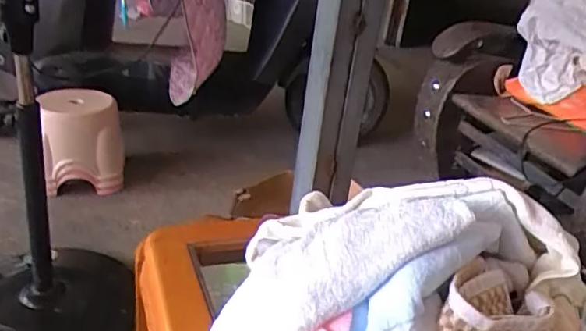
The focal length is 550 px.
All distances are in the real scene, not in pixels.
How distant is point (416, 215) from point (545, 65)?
1292 millimetres

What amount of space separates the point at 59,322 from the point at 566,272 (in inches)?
37.39

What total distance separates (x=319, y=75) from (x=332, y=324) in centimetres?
44.9

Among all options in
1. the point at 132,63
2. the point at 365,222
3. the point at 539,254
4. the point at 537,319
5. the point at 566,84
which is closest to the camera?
the point at 537,319

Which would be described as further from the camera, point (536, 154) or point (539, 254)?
point (536, 154)

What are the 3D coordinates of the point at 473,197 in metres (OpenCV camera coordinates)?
(0.218, 0.038, 0.666)

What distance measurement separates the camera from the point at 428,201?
0.631 meters

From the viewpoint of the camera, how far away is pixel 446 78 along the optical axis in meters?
1.700

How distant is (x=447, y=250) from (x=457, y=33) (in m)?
1.262

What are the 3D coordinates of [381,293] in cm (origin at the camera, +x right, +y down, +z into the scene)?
(9.0, 13.1, 56.4)

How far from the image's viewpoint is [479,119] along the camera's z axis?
65.92 inches

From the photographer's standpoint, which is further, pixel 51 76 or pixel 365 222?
pixel 51 76

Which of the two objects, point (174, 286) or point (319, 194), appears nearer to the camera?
point (174, 286)

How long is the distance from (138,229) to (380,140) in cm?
103.5

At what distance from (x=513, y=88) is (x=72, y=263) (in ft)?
4.456

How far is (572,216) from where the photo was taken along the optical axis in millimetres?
1264

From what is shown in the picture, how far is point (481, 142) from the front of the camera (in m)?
1.773

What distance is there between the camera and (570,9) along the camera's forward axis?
156.9 centimetres

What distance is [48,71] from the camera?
6.023 feet

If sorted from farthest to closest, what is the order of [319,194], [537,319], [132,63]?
[132,63]
[319,194]
[537,319]

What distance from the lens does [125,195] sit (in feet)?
5.347

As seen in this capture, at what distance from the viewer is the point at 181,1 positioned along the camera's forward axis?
5.555ft

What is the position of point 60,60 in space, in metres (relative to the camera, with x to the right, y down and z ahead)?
(-0.767, -0.346, 1.823)
